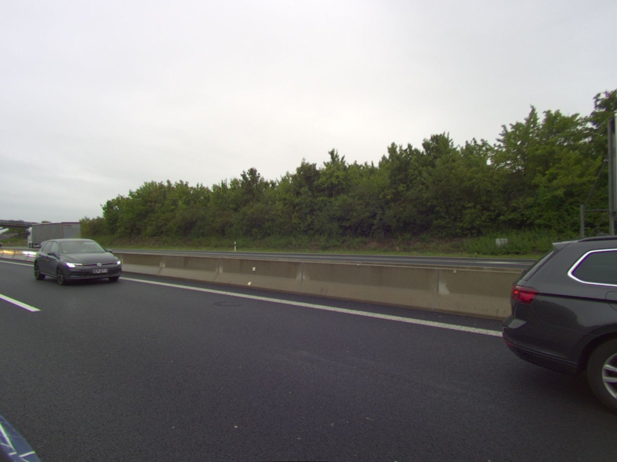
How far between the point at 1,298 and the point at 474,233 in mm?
31453

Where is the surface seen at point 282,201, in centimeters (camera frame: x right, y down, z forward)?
(-329, -365, 4838)

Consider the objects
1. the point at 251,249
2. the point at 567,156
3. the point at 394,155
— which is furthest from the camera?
the point at 251,249

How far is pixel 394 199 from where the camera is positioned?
129ft

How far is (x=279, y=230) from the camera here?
145 ft

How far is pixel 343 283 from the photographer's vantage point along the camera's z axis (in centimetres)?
887

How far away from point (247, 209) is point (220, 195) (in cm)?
990

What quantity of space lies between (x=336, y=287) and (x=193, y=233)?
4858 cm

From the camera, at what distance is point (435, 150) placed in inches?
1520

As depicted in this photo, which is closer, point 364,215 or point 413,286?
point 413,286

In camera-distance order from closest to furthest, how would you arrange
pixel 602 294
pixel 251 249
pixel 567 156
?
pixel 602 294, pixel 567 156, pixel 251 249

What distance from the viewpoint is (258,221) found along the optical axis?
45.8 metres

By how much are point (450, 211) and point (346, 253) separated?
960 cm

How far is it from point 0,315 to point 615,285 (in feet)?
31.3

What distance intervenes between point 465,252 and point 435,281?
83.6 ft

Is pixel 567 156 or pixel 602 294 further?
pixel 567 156

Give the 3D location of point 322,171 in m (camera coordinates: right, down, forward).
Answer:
(1.59, -6.93, 45.83)

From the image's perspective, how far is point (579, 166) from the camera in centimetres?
2802

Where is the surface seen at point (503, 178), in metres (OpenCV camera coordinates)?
(15.32, -4.00, 30.67)

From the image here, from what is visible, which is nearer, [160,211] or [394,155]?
[394,155]

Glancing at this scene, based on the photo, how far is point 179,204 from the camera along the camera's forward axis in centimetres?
6114

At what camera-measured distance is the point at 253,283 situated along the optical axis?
35.0ft

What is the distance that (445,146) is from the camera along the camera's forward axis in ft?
125
